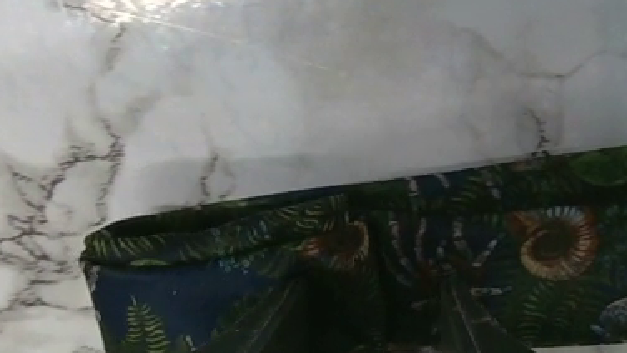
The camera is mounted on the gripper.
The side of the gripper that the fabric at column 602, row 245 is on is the right.
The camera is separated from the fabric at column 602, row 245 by 6 in.
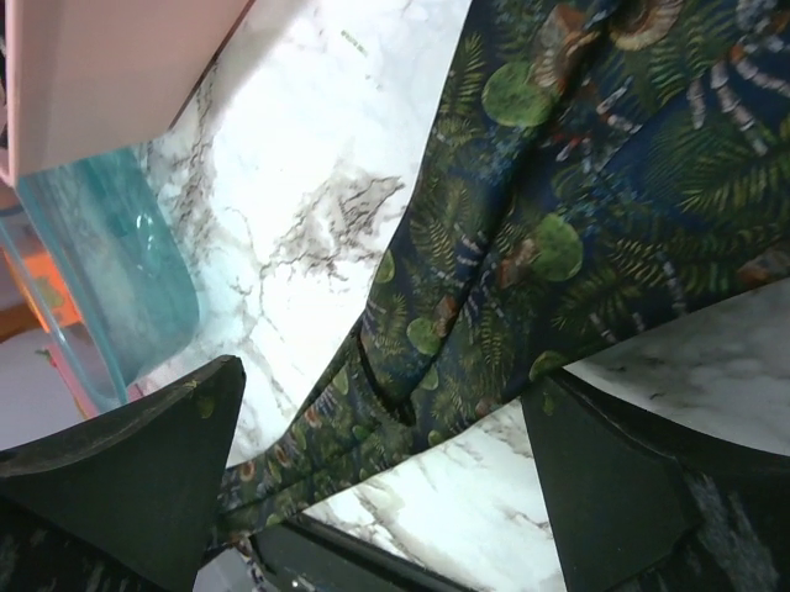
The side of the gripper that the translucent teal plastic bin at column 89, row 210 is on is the left.
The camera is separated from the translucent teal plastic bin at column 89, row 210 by 12 in.
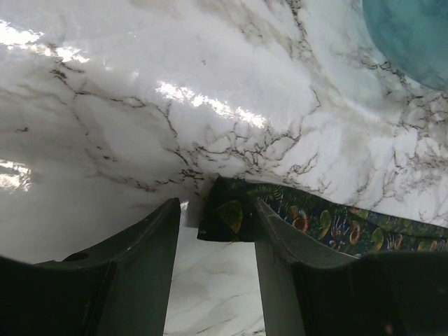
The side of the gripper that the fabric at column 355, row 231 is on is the right.
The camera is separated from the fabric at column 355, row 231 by 9 in.
